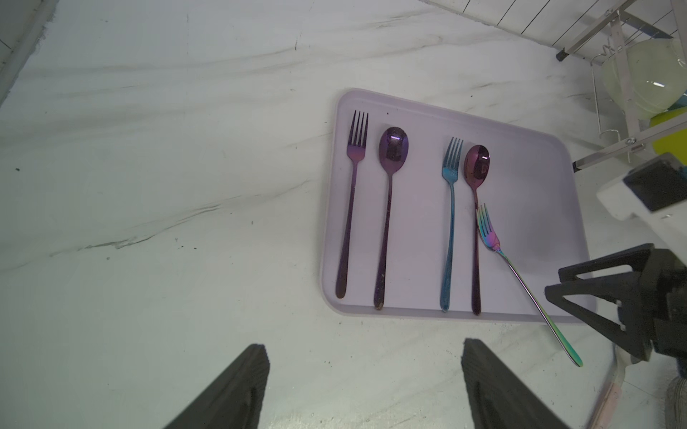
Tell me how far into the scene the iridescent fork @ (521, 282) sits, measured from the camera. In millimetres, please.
around 316 millimetres

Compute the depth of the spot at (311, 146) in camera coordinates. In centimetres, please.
around 29.7 centimetres

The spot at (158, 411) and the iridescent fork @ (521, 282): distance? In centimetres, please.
around 41.4 centimetres

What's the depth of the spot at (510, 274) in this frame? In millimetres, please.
around 320 millimetres

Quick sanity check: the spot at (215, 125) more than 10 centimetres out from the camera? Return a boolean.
true

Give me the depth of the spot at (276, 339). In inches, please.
around 9.5 inches

